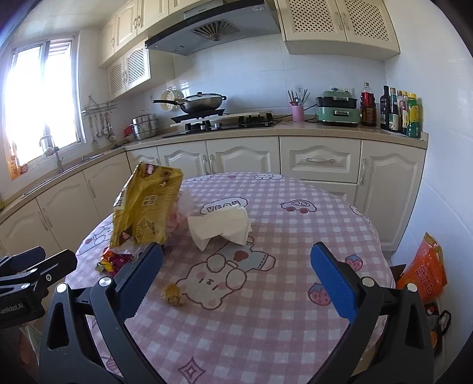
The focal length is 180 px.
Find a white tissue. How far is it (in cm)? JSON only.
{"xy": [227, 221], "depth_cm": 25.2}
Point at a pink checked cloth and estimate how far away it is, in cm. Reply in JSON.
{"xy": [257, 317], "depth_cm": 15.2}
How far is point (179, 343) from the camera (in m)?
0.127
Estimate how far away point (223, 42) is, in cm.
112.2
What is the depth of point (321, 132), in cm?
73.7
